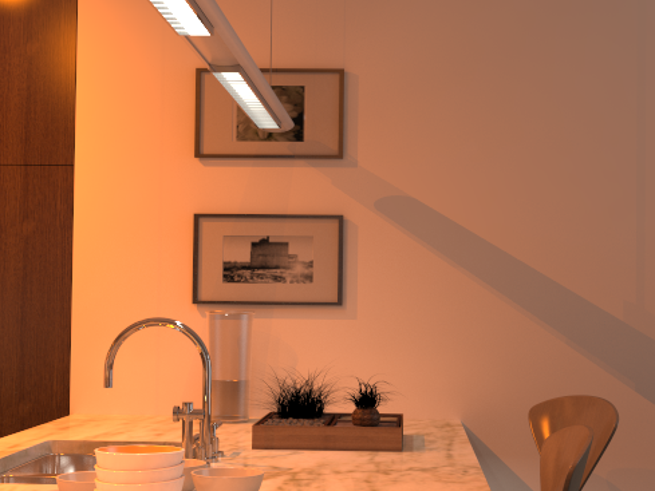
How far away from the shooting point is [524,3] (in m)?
3.93

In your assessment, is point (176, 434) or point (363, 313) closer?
point (176, 434)

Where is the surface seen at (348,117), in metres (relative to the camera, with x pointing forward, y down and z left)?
(3.95, -0.43, -0.07)

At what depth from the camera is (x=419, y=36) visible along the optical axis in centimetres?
394

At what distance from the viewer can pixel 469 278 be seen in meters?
3.89

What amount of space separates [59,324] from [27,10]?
3.52ft

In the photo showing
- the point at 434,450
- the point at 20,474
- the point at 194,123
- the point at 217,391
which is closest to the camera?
the point at 20,474

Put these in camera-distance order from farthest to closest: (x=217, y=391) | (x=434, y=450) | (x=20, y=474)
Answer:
1. (x=217, y=391)
2. (x=434, y=450)
3. (x=20, y=474)

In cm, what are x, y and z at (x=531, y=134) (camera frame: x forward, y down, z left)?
(390, -37, -67)

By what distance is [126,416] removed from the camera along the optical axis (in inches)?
153

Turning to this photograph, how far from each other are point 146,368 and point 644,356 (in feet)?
5.38

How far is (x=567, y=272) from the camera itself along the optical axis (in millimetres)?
3873

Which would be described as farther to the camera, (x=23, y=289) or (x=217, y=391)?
(x=23, y=289)

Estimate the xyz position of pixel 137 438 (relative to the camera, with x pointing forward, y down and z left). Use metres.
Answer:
(3.29, 0.53, 0.52)

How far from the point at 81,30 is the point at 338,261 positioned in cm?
117

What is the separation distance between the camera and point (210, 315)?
3722 mm

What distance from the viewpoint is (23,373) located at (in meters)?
4.02

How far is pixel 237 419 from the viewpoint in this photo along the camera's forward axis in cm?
370

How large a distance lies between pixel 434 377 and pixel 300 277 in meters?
0.55

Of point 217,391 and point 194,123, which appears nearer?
point 217,391

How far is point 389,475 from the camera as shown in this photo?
261cm

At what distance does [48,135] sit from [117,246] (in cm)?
45

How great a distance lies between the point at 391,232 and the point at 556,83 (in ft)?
2.40
